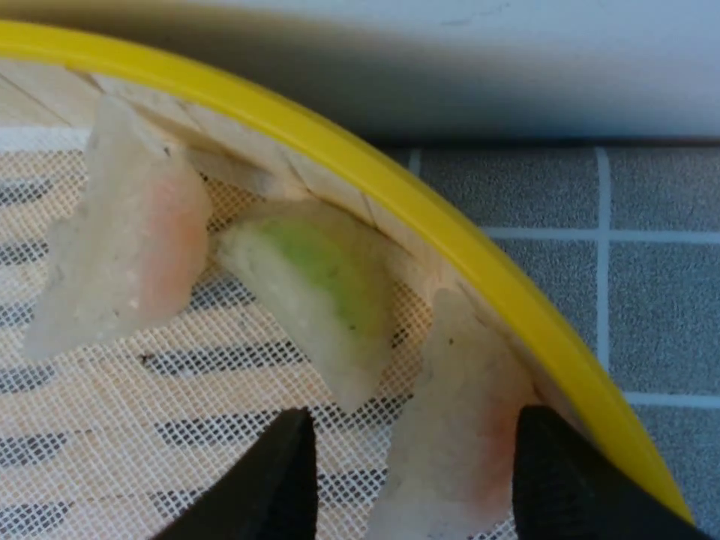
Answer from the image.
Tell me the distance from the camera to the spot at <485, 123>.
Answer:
15.2 cm
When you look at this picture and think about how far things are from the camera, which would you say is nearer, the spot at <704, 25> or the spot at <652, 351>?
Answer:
The spot at <704, 25>
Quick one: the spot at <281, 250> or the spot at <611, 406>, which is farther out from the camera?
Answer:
The spot at <281, 250>
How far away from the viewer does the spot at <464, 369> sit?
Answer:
12.4 cm
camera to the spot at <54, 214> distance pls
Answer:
15.4 cm
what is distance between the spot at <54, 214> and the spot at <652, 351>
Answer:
13.5 cm
